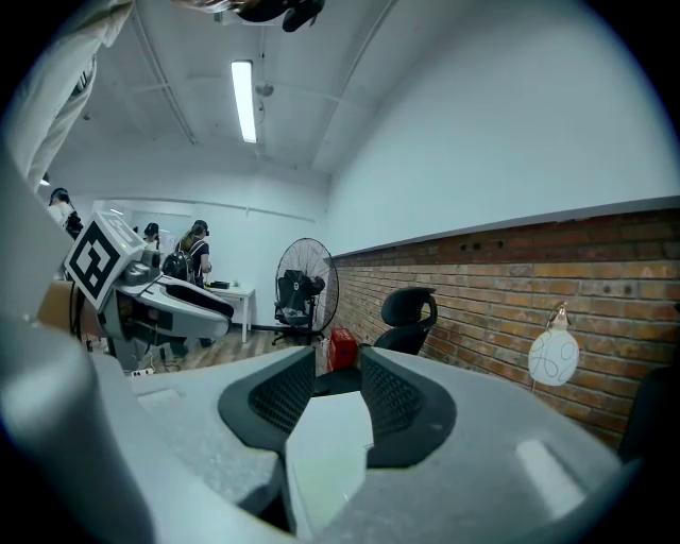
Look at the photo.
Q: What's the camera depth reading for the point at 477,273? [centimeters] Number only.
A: 62
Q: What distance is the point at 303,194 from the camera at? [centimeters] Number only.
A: 284
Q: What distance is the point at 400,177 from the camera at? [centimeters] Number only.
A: 102
